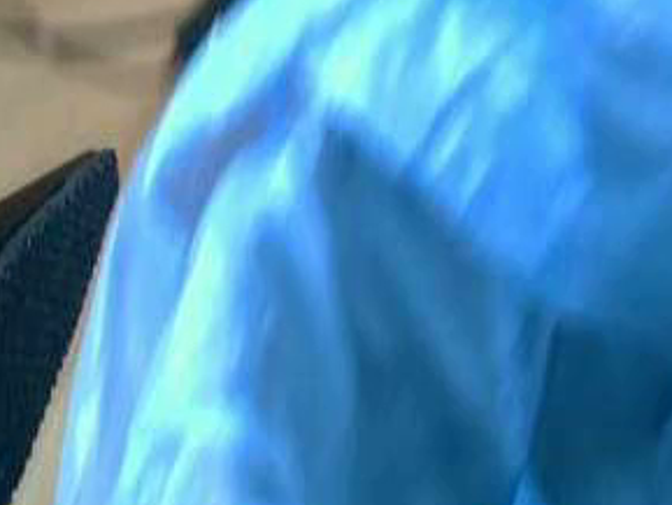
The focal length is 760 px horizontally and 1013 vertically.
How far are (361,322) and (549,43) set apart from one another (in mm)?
105

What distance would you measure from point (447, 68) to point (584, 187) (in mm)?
66

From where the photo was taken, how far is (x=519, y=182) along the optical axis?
11.02 inches

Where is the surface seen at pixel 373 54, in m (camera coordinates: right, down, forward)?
(0.013, -0.050, 0.251)

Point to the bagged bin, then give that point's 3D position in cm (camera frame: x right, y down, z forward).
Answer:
(547,310), at (8.9, 1.8, 31.7)

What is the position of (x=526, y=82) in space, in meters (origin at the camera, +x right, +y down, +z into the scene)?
(0.067, -0.045, 0.262)

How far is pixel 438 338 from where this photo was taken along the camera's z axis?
312 mm

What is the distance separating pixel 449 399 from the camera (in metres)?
0.330

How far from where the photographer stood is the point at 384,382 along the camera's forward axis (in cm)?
31.3

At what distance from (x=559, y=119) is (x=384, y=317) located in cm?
8.7

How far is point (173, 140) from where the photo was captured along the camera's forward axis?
249mm

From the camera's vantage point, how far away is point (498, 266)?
0.300 meters

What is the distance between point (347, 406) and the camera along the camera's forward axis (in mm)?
303

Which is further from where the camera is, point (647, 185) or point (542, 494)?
point (542, 494)

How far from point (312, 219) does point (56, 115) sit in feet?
1.346

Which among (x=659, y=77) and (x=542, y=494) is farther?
(x=542, y=494)

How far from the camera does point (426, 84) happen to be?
25.9cm
